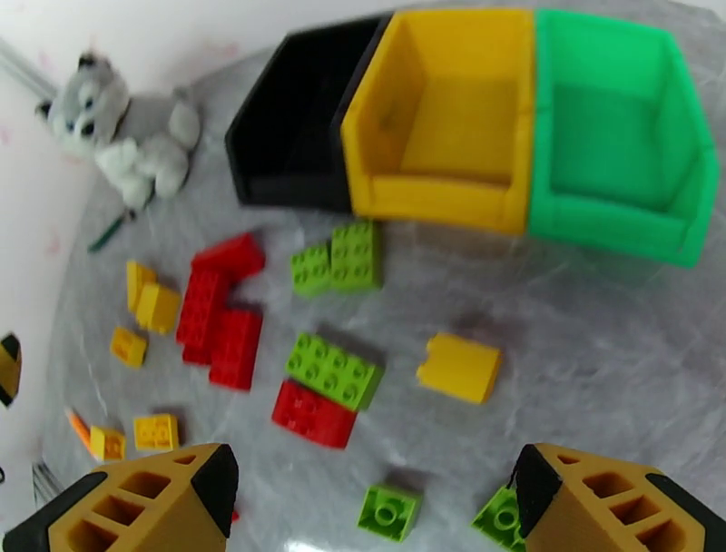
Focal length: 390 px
Would the plush husky be left of centre in a horizontally flipped copy of this image?
[A] yes
[B] no
Answer: B
Of left or right, which half of the picture contains the plush husky?
[A] left
[B] right
Answer: A
Assuming they are the same real size, which would fill less of this camera's frame, the plush husky or the green brick at pixel (341,376)?
[A] the plush husky
[B] the green brick
Answer: A
Ranked by vertical place in the image, with rank 1 nearest the top edge, which of the light green lego at pixel (354,248) or the green brick at pixel (341,376) has the lower-numbered rank?
[A] the light green lego
[B] the green brick
Answer: A
